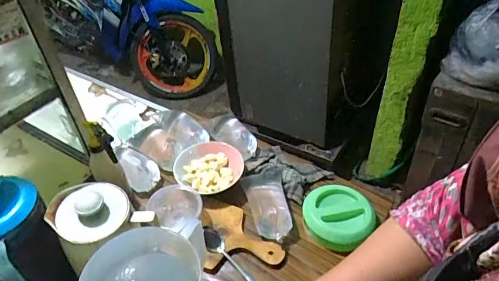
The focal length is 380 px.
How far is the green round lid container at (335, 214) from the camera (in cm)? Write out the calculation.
Edges: (302, 218), (377, 218)
True size ≈ 16.5 cm
Apparent size = 377 − 302 = 75 px
Depth = focal length × true size / apparent size = 380 × 16.5 / 75 = 83.6 cm
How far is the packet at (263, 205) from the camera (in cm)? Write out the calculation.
Edges: (262, 171), (281, 243)
True size ≈ 16.8 cm
Apparent size = √((281 − 262)² + (243 − 171)²) = 74 px
Depth = focal length × true size / apparent size = 380 × 16.8 / 74 = 86.3 cm
